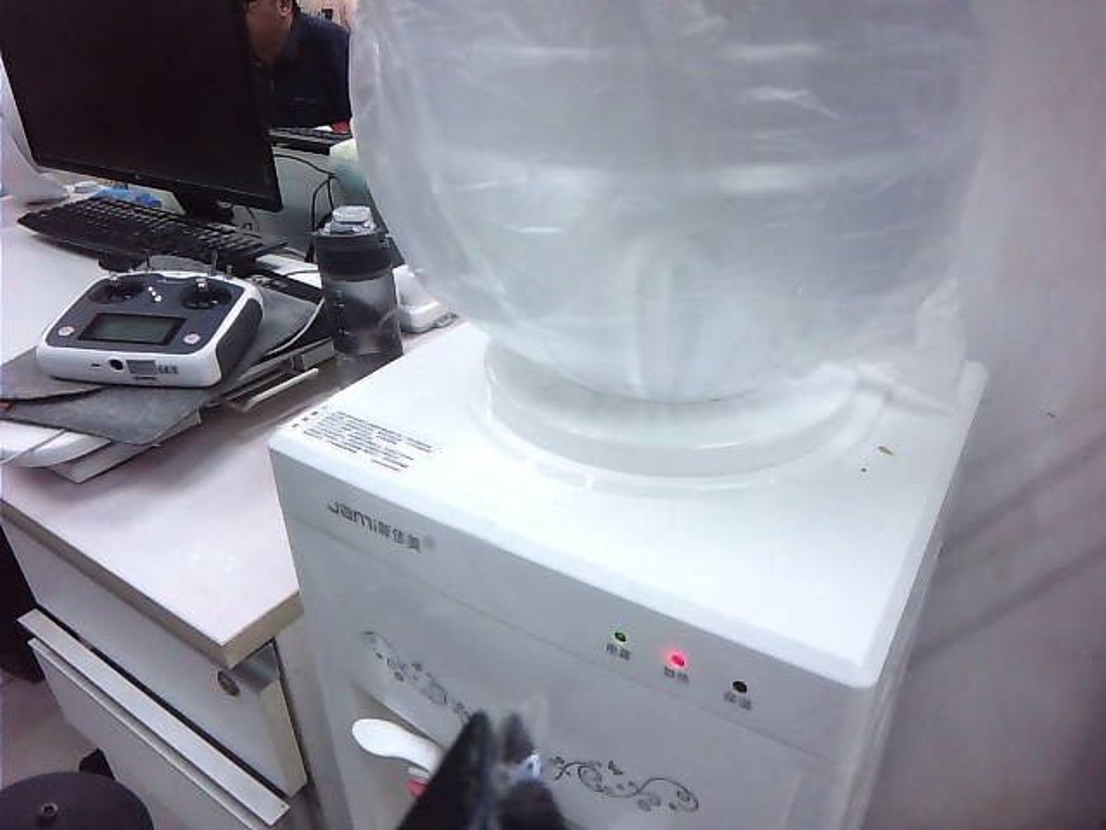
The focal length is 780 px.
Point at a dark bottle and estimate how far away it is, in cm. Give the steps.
Pixel: (356, 287)
Edges: (343, 208), (374, 355)
Size in the image = sqrt((374 - 343)^2 + (355 - 208)^2) = 150 px
True size ≈ 14.6 cm
Distance from the camera = focal length * true size / size in the image = 780 * 14.6 / 150 = 75.9 cm
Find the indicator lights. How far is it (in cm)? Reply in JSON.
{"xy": [674, 661], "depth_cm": 29.6}
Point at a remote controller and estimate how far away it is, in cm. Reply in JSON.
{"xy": [146, 324], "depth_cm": 74.2}
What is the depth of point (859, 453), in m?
0.368
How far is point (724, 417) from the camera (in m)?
0.360
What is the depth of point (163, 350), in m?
0.717
